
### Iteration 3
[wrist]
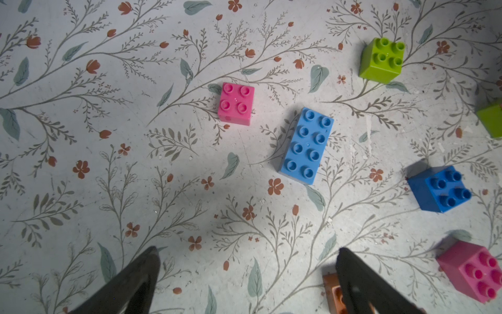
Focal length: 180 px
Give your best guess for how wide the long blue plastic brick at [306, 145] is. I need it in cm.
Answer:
3.1 centimeters.

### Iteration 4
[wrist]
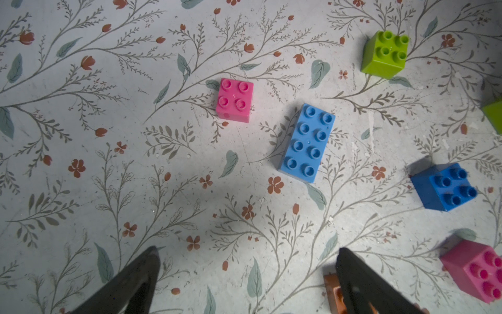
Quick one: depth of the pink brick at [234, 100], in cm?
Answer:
16.4 centimeters.
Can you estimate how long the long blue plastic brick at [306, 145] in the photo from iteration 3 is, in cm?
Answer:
6.4 centimeters.
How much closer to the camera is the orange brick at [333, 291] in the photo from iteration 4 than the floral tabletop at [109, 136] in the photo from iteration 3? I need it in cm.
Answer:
3.7 centimeters.
